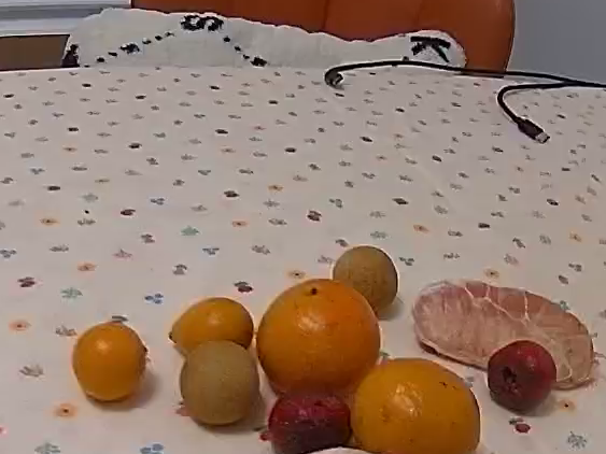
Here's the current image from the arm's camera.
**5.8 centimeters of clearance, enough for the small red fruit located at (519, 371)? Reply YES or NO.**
YES.

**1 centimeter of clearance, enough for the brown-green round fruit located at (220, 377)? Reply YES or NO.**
NO.

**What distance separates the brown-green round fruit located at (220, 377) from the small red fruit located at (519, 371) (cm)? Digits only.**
10.3

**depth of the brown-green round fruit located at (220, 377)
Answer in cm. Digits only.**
24.6

